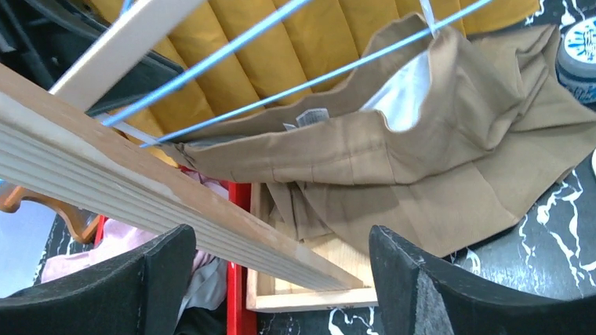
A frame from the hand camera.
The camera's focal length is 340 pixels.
How far laterally do the gripper fingers have to travel to be aligned with the pale wooden rack post located at (37, 144), in millimeters? Tell me briefly.
Close to 82 millimeters to the left.
How far must the jaws travel forward to reach the level of the pale wooden rack post located at (37, 144), in millimeters? Answer in a sentence.
I'd say 5 millimeters.
